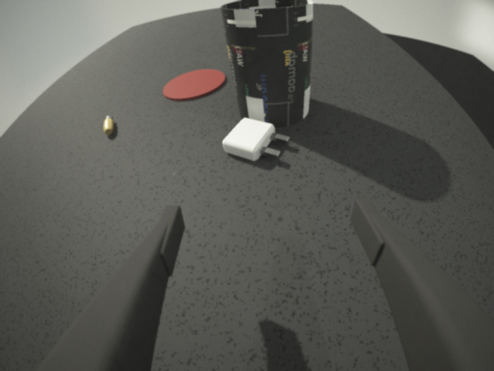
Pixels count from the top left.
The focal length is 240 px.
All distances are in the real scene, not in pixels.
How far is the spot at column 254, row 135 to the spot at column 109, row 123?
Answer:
About 20.2 centimeters.
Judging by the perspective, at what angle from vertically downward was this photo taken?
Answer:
About 40°.
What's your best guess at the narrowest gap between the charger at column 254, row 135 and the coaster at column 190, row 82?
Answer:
About 10.2 centimeters.
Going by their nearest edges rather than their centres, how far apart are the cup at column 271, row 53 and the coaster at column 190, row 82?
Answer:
About 5.3 centimeters.
